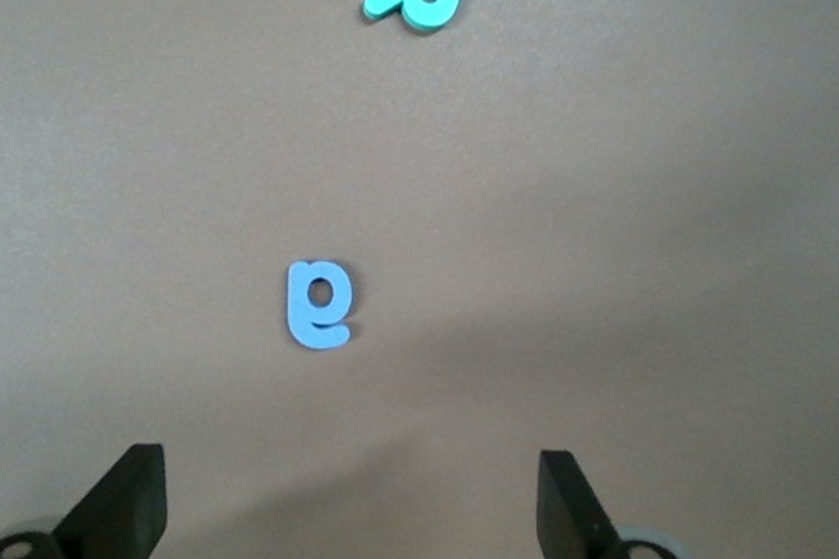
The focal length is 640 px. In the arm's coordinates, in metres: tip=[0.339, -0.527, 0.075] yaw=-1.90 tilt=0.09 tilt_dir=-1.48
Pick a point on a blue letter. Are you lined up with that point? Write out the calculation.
Blue letter: pixel (316, 327)
Where the gripper would land: (349, 390)
Error right in the picture ~ -0.011 m
Error up in the picture ~ 0.026 m
Picture right, in the arm's axes = (cos(yaw), sin(yaw)) = (cos(-1.90), sin(-1.90)) = (-0.323, -0.946)
Picture up, in the arm's axes = (-sin(yaw), cos(yaw)) = (0.946, -0.323)
Move = error right * picture right + error up * picture up = -0.011 * (-0.323, -0.946) + 0.026 * (0.946, -0.323) = (0.028, 0.002) m
New position = tip + move = (0.339, -0.527) + (0.028, 0.002) = (0.367, -0.525) m
Length of the move = sqrt(0.028**2 + 0.002**2) = 0.028 m
Lined up (within 0.02 m)? 0.028 >= 0.02, so no
